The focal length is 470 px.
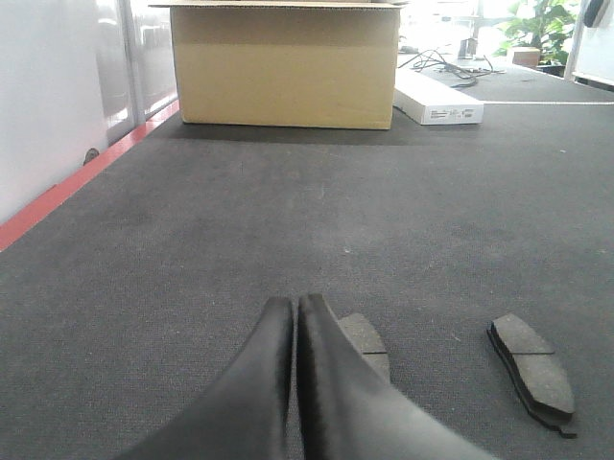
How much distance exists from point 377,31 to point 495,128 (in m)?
0.340

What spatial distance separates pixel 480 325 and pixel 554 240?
0.211 meters

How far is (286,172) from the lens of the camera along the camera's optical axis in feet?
2.475

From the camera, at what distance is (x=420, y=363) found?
0.353 meters

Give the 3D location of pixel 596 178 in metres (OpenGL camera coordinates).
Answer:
(0.466, 0.047, -0.737)

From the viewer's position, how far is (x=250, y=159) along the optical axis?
81.3 centimetres

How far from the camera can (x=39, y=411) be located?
12.30 inches

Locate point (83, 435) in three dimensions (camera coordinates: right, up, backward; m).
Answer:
(-0.131, -0.141, -0.296)

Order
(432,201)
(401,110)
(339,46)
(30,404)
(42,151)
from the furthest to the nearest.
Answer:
(401,110)
(339,46)
(42,151)
(432,201)
(30,404)

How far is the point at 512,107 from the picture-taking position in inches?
49.26

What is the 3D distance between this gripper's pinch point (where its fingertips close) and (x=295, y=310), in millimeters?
295

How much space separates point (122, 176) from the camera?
0.725m

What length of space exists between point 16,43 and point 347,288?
54.4 centimetres

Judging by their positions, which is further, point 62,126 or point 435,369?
point 62,126

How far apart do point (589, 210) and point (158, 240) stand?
54.4 centimetres

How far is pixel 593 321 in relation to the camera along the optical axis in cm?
40.2

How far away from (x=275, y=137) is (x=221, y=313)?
586 millimetres

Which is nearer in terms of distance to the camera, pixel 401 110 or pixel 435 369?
pixel 435 369

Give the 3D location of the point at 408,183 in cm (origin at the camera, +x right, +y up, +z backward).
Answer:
(16.9, 3.8, -70.6)

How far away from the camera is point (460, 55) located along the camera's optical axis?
8.061ft

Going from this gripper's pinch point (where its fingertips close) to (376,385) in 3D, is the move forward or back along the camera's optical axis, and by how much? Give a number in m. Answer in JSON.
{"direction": "back", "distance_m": 0.042}

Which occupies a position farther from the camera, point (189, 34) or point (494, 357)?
point (189, 34)

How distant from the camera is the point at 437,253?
1.664 ft

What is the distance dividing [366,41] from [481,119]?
33.5cm

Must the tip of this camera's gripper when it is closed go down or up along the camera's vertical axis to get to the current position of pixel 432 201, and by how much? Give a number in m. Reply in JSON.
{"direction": "up", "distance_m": 0.040}

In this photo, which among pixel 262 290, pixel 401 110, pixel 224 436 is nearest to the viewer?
pixel 224 436

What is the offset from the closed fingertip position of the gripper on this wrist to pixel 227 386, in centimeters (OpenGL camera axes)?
(-1.1, 0.1, 4.3)
